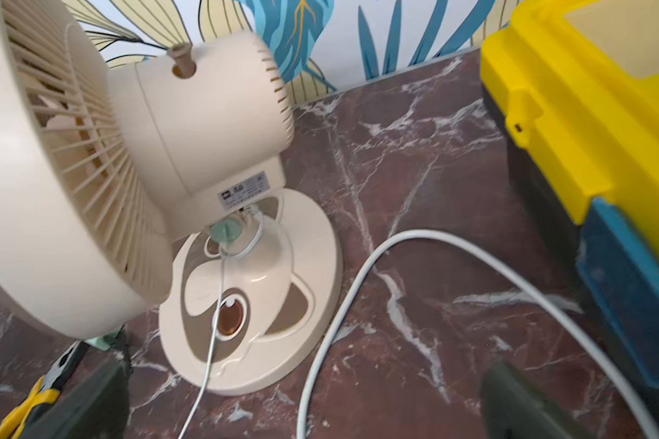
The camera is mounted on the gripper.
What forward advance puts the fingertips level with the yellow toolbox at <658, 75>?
It's 4.4 inches.
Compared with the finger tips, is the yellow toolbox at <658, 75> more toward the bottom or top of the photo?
The yellow toolbox at <658, 75> is nearer the top of the photo than the finger tips.
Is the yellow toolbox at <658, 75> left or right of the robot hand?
Confirmed: right.
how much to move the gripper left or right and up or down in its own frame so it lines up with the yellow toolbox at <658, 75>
Shift 6.6 inches right and 1.9 inches up.
